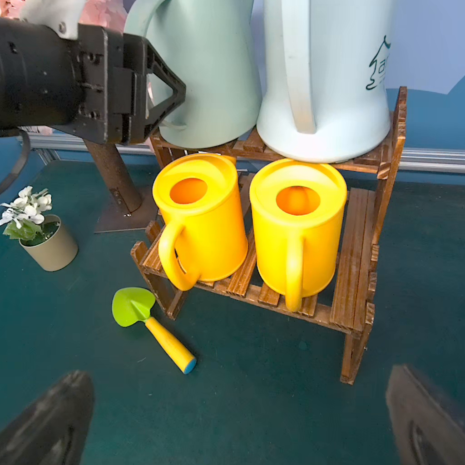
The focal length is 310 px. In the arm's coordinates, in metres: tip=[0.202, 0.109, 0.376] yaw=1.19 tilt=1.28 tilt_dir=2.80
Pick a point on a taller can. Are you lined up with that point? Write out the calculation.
Taller can: pixel (327, 57)
Spot straight below the gripper: below the picture
Offset right in the picture ≈ 0.086 m
Offset up in the picture ≈ 0.241 m
Picture right, in the arm's axes = (cos(yaw), sin(yaw)) = (cos(1.19), sin(1.19)) = (0.372, 0.928)
Picture up, in the arm's axes = (-sin(yaw), cos(yaw)) = (-0.928, 0.372)
Move = offset right × picture right + offset up × picture up = 0.086 × (0.372, 0.928) + 0.241 × (-0.928, 0.372) = (-0.192, 0.169) m
Goal = tip + move = (0.202, 0.109) + (-0.192, 0.169) = (0.010, 0.278) m
Distance to move = √((-0.192)² + 0.169²) = 0.256 m
Lined up (within 0.02 m)? 0.256 ≥ 0.02, so no
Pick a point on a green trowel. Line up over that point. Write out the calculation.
Green trowel: pixel (151, 325)
Spot straight below the gripper: below the picture
Offset right in the picture ≈ -0.173 m
Offset up in the picture ≈ 0.219 m
Picture right, in the arm's axes = (cos(yaw), sin(yaw)) = (cos(1.19), sin(1.19)) = (0.372, 0.928)
Picture up, in the arm's axes = (-sin(yaw), cos(yaw)) = (-0.928, 0.372)
Move = offset right × picture right + offset up × picture up = -0.173 × (0.372, 0.928) + 0.219 × (-0.928, 0.372) = (-0.268, -0.079) m
Goal = tip + move = (0.202, 0.109) + (-0.268, -0.079) = (-0.066, 0.030) m
Distance to move = √((-0.268)² + (-0.079)²) = 0.279 m
Lined up already (within 0.02 m)? 0.279 ≥ 0.02, so no
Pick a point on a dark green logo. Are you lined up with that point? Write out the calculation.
Dark green logo: pixel (379, 68)
Spot straight below the gripper: below the picture
Offset right in the picture ≈ 0.139 m
Offset up in the picture ≈ 0.263 m
Picture right, in the arm's axes = (cos(yaw), sin(yaw)) = (cos(1.19), sin(1.19)) = (0.372, 0.928)
Picture up, in the arm's axes = (-sin(yaw), cos(yaw)) = (-0.928, 0.372)
Move = offset right × picture right + offset up × picture up = 0.139 × (0.372, 0.928) + 0.263 × (-0.928, 0.372) = (-0.192, 0.227) m
Goal = tip + move = (0.202, 0.109) + (-0.192, 0.227) = (0.010, 0.336) m
Distance to move = √((-0.192)² + 0.227²) = 0.297 m
Lined up (within 0.02 m)? 0.297 ≥ 0.02, so no
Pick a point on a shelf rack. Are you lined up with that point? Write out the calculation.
Shelf rack: pixel (352, 245)
Spot straight below the gripper: below the picture
Offset right in the picture ≈ 0.131 m
Offset up in the picture ≈ 0.230 m
Picture right, in the arm's axes = (cos(yaw), sin(yaw)) = (cos(1.19), sin(1.19)) = (0.372, 0.928)
Picture up, in the arm's axes = (-sin(yaw), cos(yaw)) = (-0.928, 0.372)
Move = offset right × picture right + offset up × picture up = 0.131 × (0.372, 0.928) + 0.230 × (-0.928, 0.372) = (-0.165, 0.207) m
Goal = tip + move = (0.202, 0.109) + (-0.165, 0.207) = (0.037, 0.316) m
Distance to move = √((-0.165)² + 0.207²) = 0.265 m
Lined up (within 0.02 m)? 0.265 ≥ 0.02, so no
